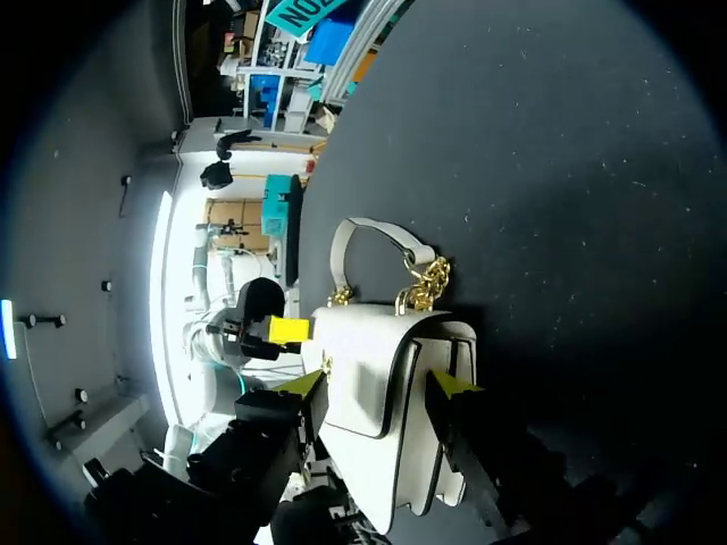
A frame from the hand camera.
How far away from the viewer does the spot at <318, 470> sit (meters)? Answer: The spot at <318, 470> sits about 2.269 m away.
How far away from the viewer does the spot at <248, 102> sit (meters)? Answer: The spot at <248, 102> sits about 2.207 m away.
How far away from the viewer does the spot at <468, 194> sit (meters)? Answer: The spot at <468, 194> sits about 0.118 m away.
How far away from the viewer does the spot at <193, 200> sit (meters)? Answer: The spot at <193, 200> sits about 2.673 m away.
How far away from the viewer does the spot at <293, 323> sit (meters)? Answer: The spot at <293, 323> sits about 0.221 m away.
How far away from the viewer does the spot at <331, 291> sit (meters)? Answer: The spot at <331, 291> sits about 0.366 m away.
